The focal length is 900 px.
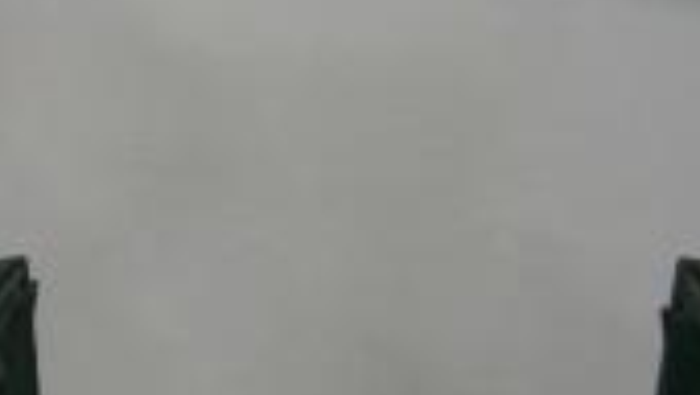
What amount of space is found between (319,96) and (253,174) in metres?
0.023

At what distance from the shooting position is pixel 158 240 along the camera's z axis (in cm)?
17.0

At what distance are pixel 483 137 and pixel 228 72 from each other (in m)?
0.056

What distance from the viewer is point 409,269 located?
0.544 ft

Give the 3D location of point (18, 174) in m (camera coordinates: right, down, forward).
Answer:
(-0.068, -0.005, 0.179)

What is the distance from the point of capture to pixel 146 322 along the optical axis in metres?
0.160

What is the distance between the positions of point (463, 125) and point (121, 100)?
71 millimetres

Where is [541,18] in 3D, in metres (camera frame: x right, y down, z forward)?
(0.040, -0.038, 0.198)

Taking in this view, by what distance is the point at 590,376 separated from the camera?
153 mm

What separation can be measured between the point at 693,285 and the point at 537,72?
101mm

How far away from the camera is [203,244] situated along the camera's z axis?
0.169 metres

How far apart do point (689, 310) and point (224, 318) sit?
88 millimetres

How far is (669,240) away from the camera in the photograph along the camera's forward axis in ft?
0.550

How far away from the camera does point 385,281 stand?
6.47 inches

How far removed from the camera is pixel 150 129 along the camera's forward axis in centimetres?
18.4

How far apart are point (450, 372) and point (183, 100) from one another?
8.0 cm

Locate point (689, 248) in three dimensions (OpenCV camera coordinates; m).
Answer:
(0.061, 0.010, 0.167)

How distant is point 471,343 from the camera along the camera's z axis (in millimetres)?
158
